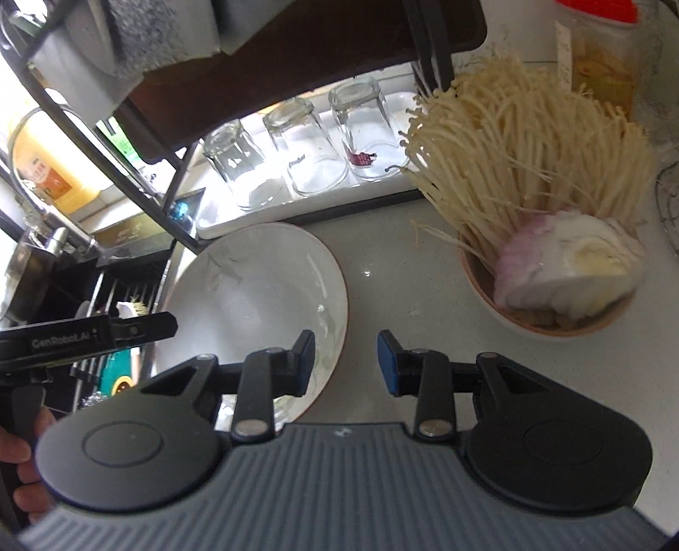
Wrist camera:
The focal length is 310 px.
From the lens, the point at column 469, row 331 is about 19.8 centimetres away.
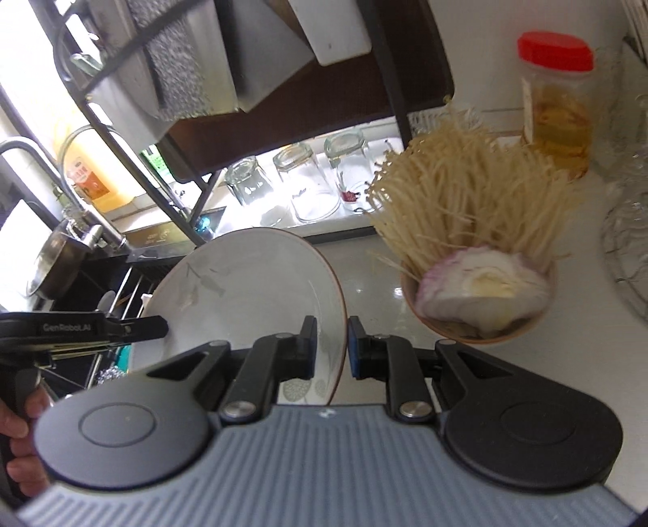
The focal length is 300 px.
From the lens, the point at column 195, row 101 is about 22.9 centimetres away.
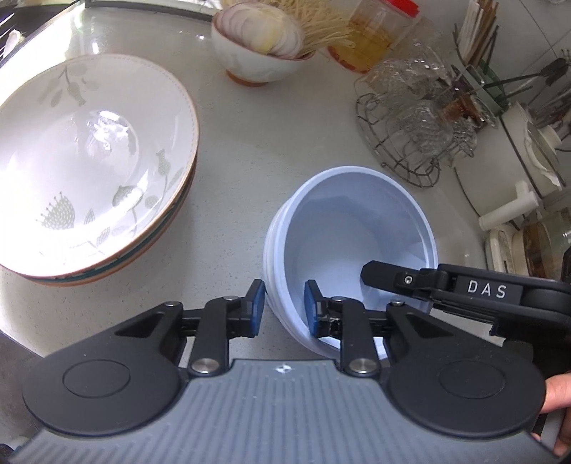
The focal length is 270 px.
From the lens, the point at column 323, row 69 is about 34.8 centimetres away.
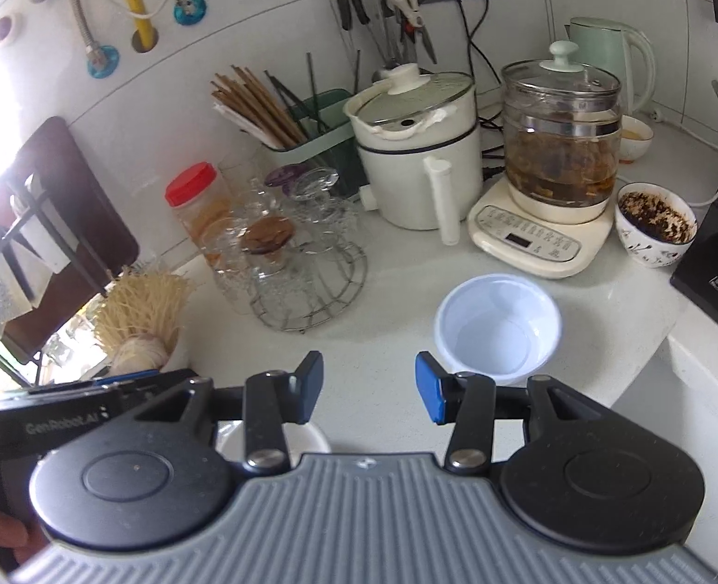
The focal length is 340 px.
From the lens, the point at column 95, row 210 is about 40.4 centimetres away.
